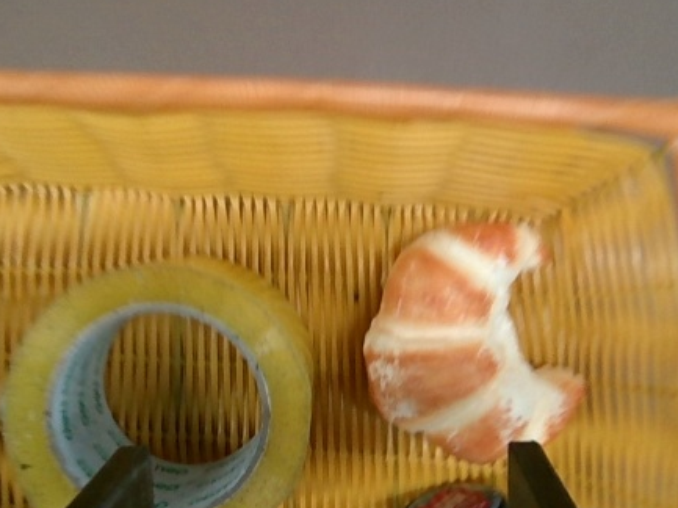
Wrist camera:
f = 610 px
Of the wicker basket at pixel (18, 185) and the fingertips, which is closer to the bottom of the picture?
The fingertips

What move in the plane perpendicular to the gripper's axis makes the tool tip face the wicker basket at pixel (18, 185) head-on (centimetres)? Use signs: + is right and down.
(-13.9, -6.8)

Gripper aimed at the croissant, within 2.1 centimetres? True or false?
False

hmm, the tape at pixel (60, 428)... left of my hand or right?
left

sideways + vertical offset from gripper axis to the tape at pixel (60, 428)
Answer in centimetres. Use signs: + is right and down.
(-10.5, 2.1)

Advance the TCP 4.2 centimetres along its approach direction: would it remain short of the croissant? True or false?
True

